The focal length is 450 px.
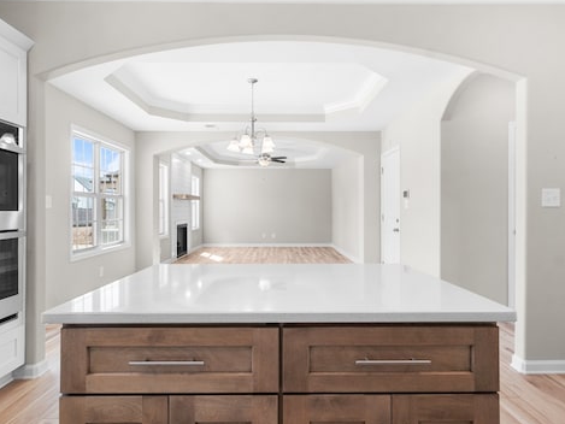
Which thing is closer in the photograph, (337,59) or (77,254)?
(337,59)

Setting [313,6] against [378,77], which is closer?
[313,6]

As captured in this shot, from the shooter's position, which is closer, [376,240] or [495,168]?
[495,168]

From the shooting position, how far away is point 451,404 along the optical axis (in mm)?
1200

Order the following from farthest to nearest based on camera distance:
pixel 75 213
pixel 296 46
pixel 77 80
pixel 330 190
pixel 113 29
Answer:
pixel 330 190 > pixel 75 213 > pixel 77 80 > pixel 296 46 > pixel 113 29

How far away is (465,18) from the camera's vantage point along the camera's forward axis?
120 inches

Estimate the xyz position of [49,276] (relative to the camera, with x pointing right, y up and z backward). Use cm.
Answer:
(-236, -65, -451)

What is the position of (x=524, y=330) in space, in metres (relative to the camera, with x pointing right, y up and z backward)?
(1.64, -0.81, -3.05)

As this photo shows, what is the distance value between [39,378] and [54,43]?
7.17 feet

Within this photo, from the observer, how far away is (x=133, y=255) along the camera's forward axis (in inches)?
273

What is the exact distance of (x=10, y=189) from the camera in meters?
2.67

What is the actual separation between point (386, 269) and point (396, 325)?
2.55ft

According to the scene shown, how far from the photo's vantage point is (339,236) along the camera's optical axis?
12.0 meters

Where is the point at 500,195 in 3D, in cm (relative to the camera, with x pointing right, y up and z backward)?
(216, 16, -450)

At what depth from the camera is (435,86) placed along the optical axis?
15.3ft

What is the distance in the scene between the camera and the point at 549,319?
305 centimetres

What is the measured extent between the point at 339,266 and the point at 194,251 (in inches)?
392

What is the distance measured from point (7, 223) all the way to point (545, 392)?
3.37 meters

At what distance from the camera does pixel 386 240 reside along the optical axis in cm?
695

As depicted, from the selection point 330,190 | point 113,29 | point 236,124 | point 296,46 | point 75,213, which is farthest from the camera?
point 330,190

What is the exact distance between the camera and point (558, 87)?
3063mm

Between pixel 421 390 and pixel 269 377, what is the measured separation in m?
0.41

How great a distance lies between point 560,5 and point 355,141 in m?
4.28
